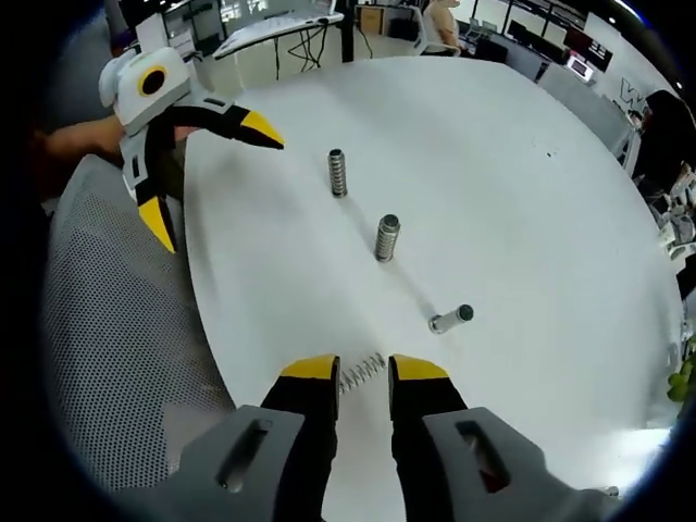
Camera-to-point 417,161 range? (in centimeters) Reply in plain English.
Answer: The z-distance from the camera to point 417,161 is 26.4 cm.
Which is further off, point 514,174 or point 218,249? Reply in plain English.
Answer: Given point 514,174 and point 218,249, the farther one from the lens is point 514,174.
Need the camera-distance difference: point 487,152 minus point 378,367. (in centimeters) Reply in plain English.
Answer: Taking point 378,367 as the reference, point 487,152 is farther away by 11.0 cm.
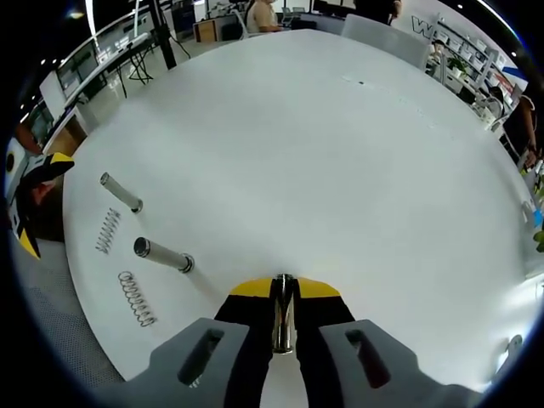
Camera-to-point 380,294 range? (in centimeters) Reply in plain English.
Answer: The z-distance from the camera to point 380,294 is 11.3 cm.
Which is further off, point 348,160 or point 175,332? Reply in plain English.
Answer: Given point 348,160 and point 175,332, the farther one from the lens is point 348,160.
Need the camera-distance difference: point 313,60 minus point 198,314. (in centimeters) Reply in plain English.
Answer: Taking point 198,314 as the reference, point 313,60 is farther away by 21.8 cm.
